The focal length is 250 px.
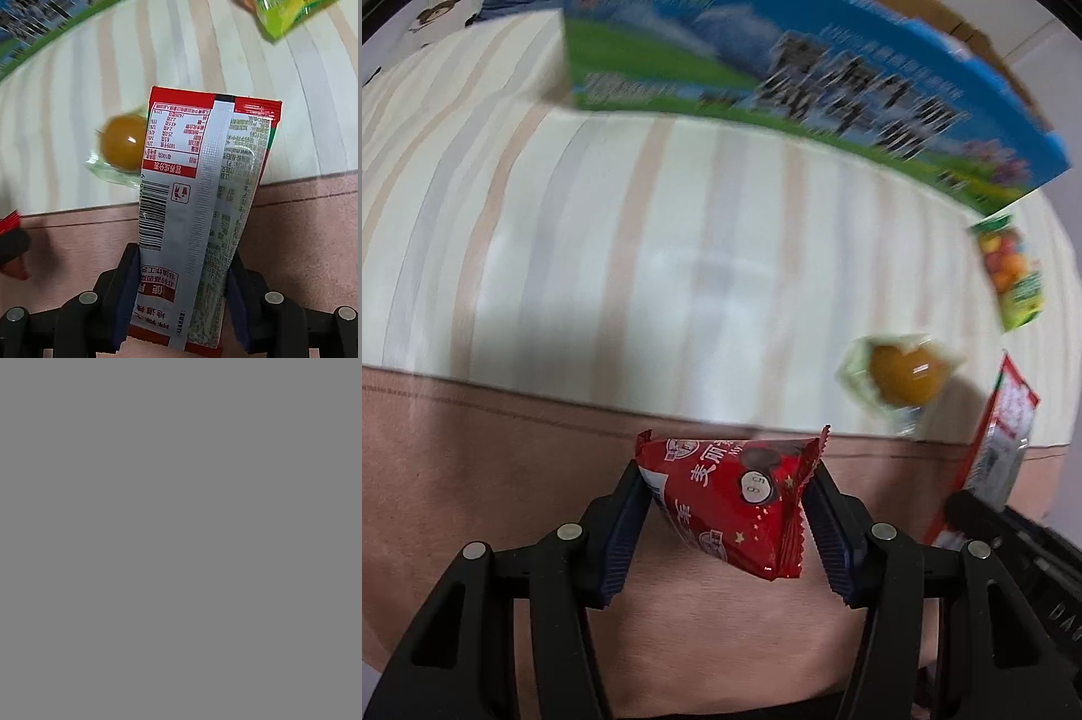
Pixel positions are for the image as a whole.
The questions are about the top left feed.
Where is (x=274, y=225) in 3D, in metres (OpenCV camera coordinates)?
(0.057, 0.028, 0.141)

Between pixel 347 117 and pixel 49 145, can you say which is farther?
pixel 49 145

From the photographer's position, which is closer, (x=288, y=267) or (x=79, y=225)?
(x=288, y=267)

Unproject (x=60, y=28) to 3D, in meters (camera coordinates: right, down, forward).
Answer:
(-0.121, -0.153, 0.199)

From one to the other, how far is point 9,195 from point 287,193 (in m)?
0.239

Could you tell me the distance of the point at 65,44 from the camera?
7.76 inches

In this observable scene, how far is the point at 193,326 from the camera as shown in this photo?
102mm

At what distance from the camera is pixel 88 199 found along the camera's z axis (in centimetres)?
17.6

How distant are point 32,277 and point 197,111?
0.692 feet

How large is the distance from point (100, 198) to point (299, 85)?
155 millimetres

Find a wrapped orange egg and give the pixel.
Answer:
(121, 147)

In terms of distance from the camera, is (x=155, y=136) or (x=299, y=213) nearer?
(x=155, y=136)

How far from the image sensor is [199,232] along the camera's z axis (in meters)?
0.097

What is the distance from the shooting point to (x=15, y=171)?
0.201m

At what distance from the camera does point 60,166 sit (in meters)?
0.184

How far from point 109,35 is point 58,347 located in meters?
0.212

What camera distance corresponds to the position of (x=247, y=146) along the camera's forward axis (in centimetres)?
9.0

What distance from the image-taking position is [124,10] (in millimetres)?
180
